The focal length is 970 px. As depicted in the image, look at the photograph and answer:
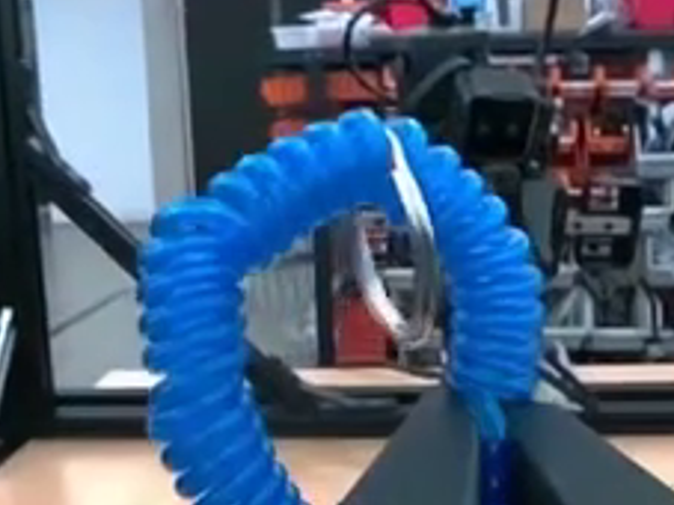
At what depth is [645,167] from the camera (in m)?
2.214

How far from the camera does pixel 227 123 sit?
12.949 feet

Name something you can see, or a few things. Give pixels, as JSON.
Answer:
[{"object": "blue coil ring", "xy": [325, 334]}]

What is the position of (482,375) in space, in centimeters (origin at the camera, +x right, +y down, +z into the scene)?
(1.6, 1.3, 10.2)

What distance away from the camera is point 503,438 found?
92 millimetres

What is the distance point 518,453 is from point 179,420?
0.036 meters

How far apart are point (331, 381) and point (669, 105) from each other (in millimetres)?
1637

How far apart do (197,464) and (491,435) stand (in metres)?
0.031

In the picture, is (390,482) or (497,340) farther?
(497,340)

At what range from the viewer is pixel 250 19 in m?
3.899

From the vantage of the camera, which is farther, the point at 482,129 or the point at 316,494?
the point at 316,494

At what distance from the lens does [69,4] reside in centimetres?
427.5

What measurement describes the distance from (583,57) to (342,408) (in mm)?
1650

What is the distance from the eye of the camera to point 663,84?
7.149 feet

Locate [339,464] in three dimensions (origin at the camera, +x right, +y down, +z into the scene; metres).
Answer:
(0.003, 0.155, 0.700)

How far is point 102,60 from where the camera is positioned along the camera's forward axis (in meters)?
4.303

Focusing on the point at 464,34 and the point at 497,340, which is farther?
the point at 464,34

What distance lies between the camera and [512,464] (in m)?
0.088
